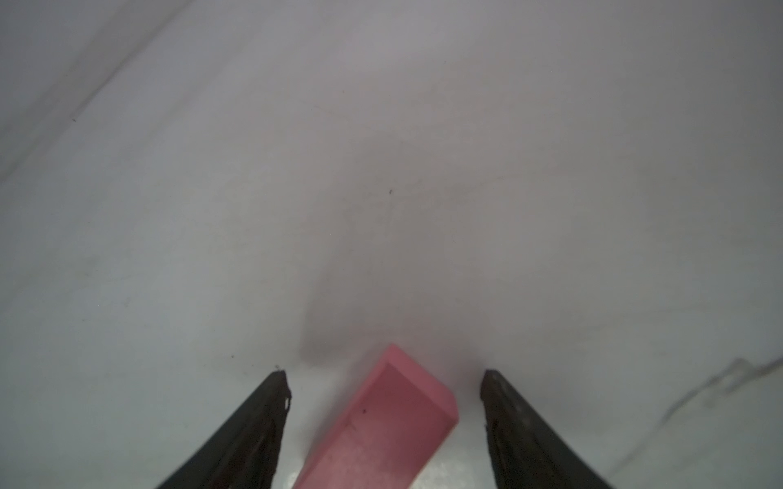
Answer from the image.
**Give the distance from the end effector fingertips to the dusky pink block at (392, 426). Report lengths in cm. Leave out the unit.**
1.0

